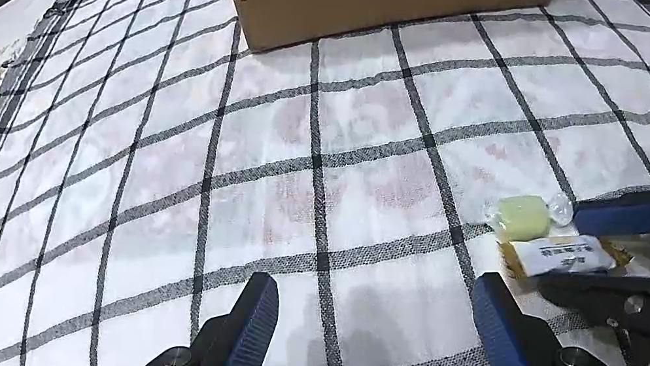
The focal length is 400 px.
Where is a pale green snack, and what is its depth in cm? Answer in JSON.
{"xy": [523, 218], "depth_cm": 16.8}
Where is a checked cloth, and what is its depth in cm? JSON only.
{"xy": [145, 162], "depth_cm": 21.1}
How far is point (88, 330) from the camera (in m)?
0.15
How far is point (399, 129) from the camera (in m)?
0.21
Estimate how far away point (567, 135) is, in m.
0.21
